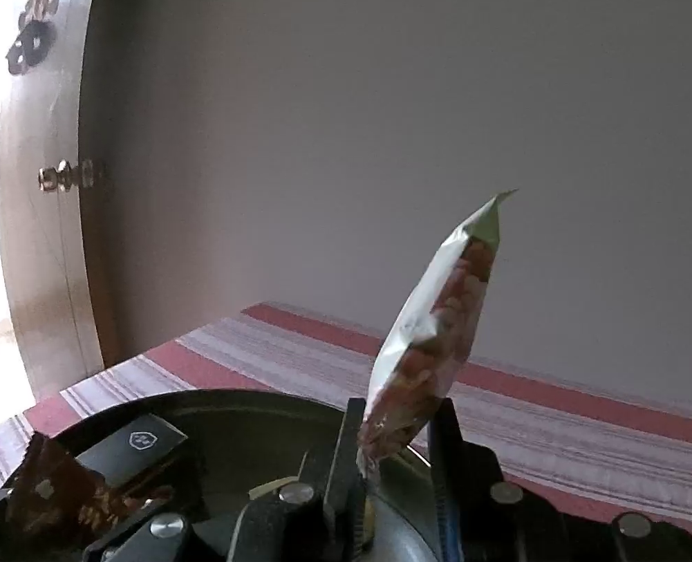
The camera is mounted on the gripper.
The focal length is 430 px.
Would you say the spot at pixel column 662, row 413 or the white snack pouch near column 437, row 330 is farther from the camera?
The spot at pixel column 662, row 413.
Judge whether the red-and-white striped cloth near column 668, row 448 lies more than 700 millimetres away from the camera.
No.
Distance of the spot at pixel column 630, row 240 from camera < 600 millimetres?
Yes.
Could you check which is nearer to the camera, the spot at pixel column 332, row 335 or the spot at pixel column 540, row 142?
The spot at pixel column 540, row 142.
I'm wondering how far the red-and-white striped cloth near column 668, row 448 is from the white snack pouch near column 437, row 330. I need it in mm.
367 millimetres.
